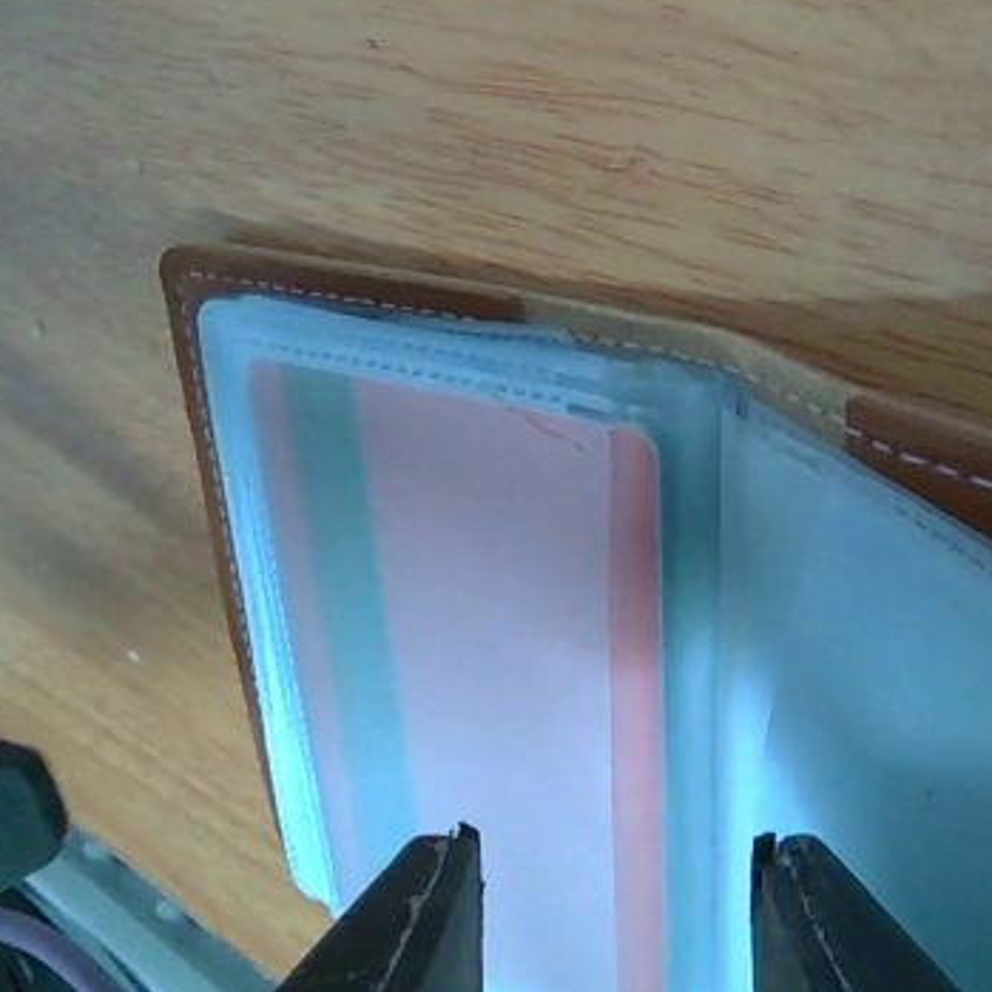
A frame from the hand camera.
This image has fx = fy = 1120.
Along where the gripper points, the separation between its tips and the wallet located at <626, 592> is 2.3 cm.
